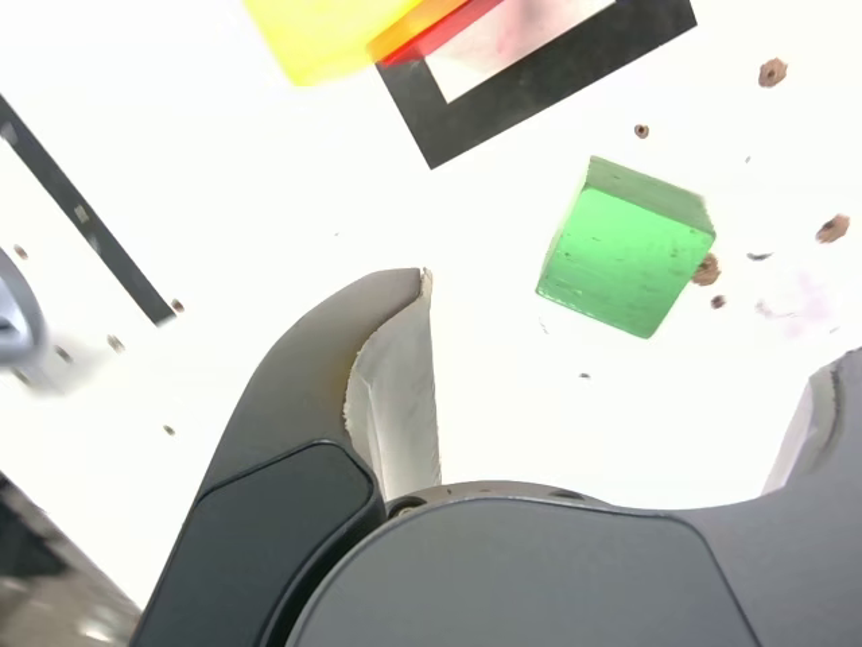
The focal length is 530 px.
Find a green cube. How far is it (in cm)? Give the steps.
Position in the image: (624, 245)
Edges: (563, 221), (693, 277)
Size in pixels = √((693 - 563)² + (277 - 221)²) = 142 px
Actual size ≈ 4.1 cm
Depth = focal length · actual size / size in pixels = 530 · 4.1 / 142 = 15.3 cm
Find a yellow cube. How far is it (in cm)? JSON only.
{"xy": [330, 27], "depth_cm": 11.1}
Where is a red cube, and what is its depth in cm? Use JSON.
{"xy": [450, 24], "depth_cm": 15.2}
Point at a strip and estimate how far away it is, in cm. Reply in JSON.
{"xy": [82, 217], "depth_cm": 27.2}
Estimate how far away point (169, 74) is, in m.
0.217
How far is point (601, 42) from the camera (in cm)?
16.7
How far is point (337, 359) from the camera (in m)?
0.087
